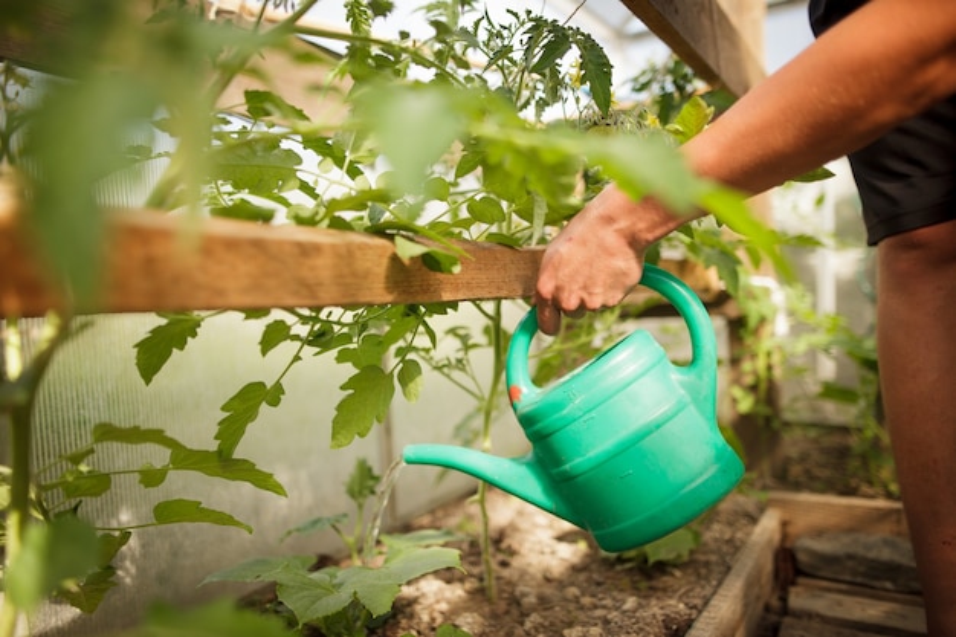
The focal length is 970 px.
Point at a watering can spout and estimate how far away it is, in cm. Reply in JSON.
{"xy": [497, 474], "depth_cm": 97.9}
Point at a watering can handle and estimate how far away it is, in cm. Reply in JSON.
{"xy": [677, 298], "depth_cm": 103.1}
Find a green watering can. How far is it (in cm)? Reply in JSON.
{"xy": [614, 434], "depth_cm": 93.1}
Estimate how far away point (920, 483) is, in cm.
125.4
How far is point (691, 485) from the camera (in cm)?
94.7
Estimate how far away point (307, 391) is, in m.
1.526
